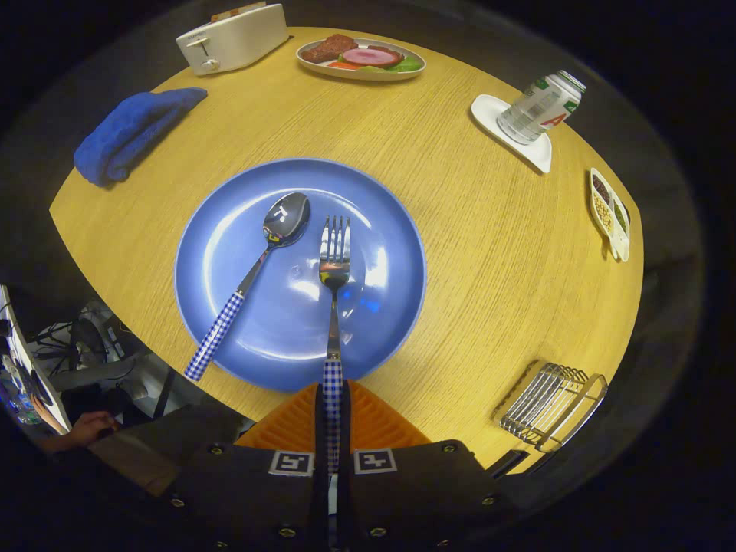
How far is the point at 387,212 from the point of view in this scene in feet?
0.69

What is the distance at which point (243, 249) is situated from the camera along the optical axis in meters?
0.20

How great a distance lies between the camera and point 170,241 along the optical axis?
19.1 cm

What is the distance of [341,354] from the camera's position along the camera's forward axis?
19.2cm

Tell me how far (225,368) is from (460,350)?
20.9cm

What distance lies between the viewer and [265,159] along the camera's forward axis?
0.22 metres

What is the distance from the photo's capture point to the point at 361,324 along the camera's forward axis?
0.659 feet

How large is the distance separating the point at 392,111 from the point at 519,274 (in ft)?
0.87

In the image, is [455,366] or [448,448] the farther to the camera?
[455,366]

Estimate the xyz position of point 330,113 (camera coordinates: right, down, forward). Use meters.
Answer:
(-0.036, -0.221, 0.237)

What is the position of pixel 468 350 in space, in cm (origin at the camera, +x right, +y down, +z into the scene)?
(10.2, 8.2, 22.5)

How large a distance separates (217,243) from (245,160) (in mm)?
109

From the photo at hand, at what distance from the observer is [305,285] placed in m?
0.20

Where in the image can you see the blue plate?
[241,323]

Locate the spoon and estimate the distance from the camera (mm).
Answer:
(256, 268), 188 mm

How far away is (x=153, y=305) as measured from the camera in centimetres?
18.0

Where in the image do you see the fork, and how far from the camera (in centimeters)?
[333,283], 18.7 centimeters

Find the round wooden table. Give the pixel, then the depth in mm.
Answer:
[490,253], 240 mm

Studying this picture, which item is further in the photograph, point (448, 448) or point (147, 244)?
point (147, 244)

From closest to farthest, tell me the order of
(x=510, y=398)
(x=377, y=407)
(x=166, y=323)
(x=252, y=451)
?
(x=252, y=451)
(x=377, y=407)
(x=166, y=323)
(x=510, y=398)

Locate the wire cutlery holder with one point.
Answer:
[551,405]

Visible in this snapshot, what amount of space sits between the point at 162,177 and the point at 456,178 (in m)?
0.34
